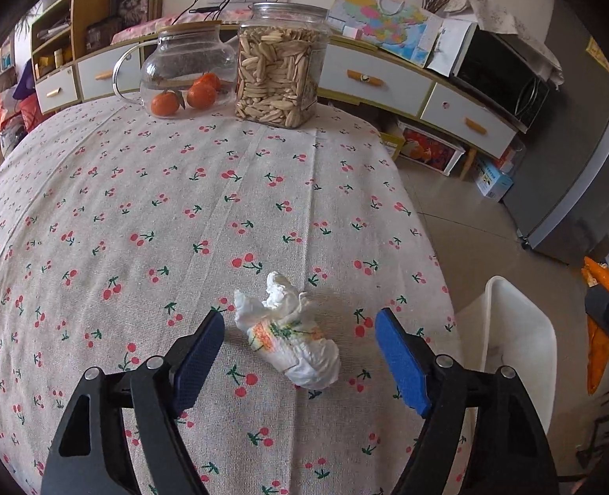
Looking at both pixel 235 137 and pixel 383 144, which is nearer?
pixel 235 137

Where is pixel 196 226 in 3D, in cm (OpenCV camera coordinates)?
(-7.3, -1.5, 15.4)

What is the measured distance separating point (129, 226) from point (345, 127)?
26.6 cm

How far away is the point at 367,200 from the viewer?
0.204 metres

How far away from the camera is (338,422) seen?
9.9 cm

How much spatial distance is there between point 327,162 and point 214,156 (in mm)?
106

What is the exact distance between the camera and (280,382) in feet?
0.352

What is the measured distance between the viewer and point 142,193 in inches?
6.41

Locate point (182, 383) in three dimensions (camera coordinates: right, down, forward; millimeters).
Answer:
(-40, 45, 63)

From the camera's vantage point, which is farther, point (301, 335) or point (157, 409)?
point (301, 335)

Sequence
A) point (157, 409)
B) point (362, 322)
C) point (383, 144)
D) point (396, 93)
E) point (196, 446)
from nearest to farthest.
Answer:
1. point (157, 409)
2. point (196, 446)
3. point (362, 322)
4. point (383, 144)
5. point (396, 93)

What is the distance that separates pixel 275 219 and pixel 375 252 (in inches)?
2.96

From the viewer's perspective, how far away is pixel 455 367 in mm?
66

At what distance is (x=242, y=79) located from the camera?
0.214 metres

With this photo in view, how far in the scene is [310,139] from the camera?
0.785 feet

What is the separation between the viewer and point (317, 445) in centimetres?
9.0

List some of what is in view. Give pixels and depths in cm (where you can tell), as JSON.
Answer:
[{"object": "glass teapot", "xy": [179, 65]}, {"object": "cherry-print tablecloth", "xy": [147, 227], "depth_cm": 14.5}, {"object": "white bin", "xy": [513, 345]}, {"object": "crumpled white tissue", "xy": [288, 333], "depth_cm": 9.7}]

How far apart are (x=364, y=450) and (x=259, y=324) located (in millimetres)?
89
